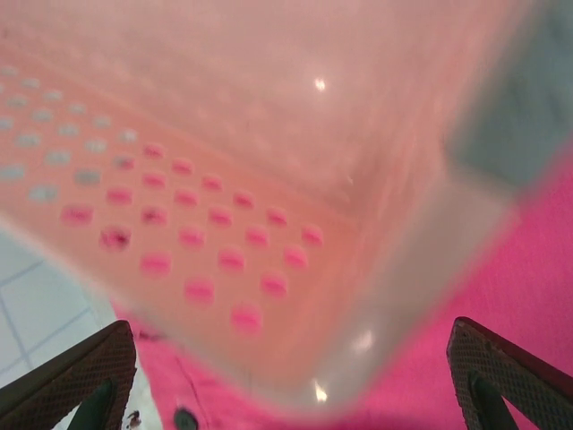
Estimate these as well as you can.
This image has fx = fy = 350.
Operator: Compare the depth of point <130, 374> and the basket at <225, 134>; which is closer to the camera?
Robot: point <130, 374>
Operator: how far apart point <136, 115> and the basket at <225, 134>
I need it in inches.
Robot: 2.0 inches
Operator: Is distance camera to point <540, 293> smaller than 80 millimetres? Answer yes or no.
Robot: no
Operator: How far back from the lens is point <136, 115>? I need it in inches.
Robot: 6.8 inches
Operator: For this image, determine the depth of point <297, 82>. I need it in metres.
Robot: 0.138 metres
